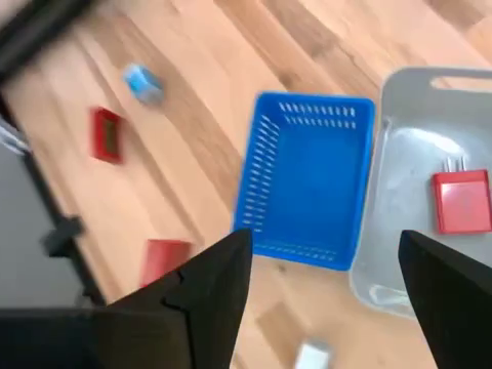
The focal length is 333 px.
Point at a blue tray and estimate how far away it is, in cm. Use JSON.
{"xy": [305, 180], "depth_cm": 35.7}
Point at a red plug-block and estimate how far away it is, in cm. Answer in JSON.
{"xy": [463, 201], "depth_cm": 29.3}
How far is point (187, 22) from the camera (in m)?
0.430
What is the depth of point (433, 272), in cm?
8.4
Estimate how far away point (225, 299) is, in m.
0.078
